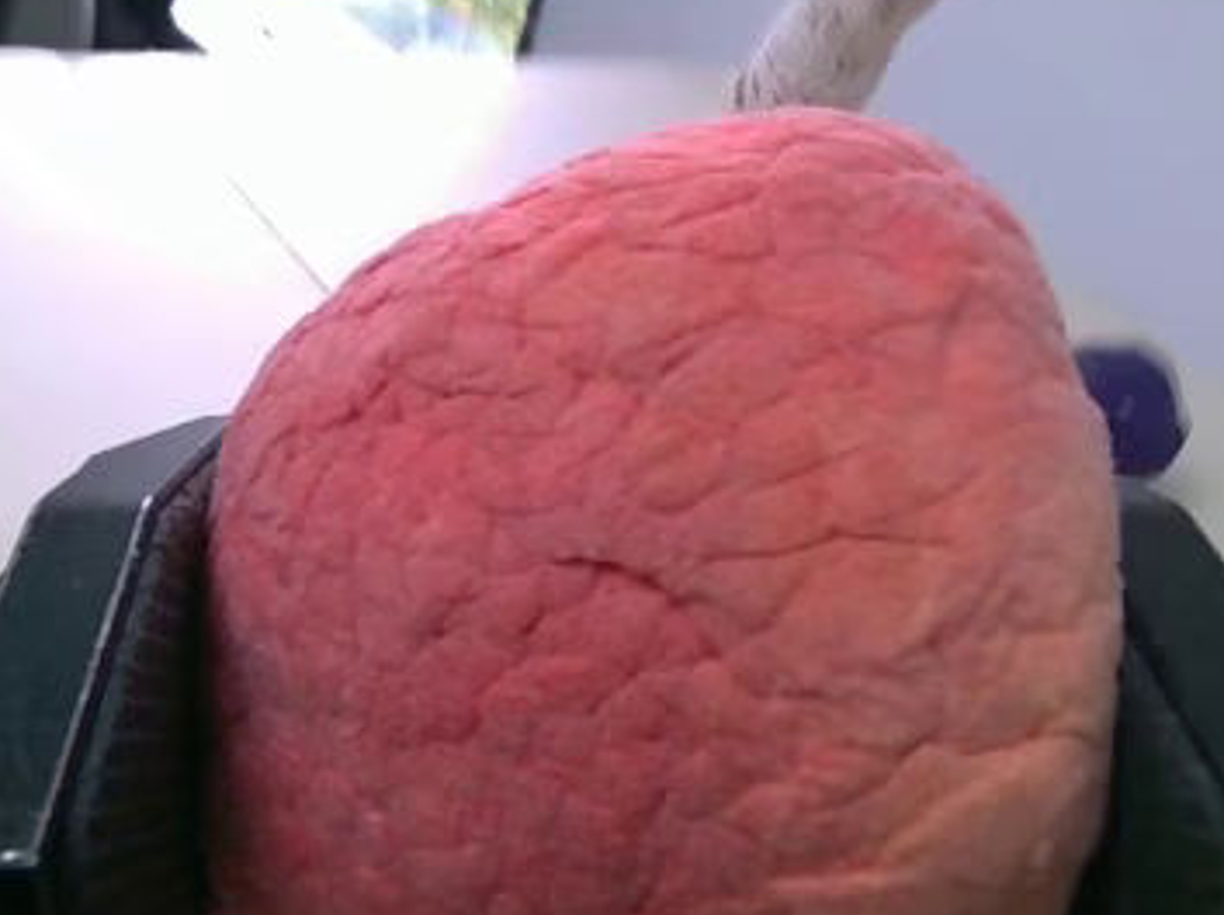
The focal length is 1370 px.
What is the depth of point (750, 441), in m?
0.065
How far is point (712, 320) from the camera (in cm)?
6.9
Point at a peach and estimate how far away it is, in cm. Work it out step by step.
Location: (660, 622)
Endpoints: (216, 627), (1118, 627)
Size in pixels = 1118 - 216 = 902 px
True size ≈ 4.5 cm
Distance from the camera = focal length · true size / size in pixels = 1370 · 4.5 / 902 = 6.8 cm
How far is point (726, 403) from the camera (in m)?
0.066
